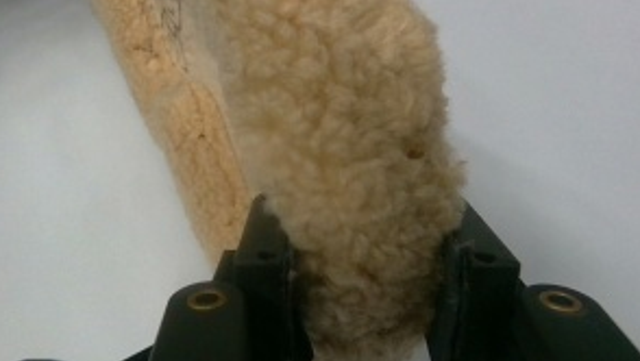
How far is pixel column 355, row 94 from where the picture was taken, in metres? ~0.079 m
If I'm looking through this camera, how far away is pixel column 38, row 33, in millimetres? ~260 mm
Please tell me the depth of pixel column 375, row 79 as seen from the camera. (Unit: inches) ~3.1 in
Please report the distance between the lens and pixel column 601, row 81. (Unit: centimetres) ~20.9 cm
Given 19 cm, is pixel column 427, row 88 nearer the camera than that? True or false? True
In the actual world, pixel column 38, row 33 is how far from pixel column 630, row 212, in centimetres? ~29.8 cm
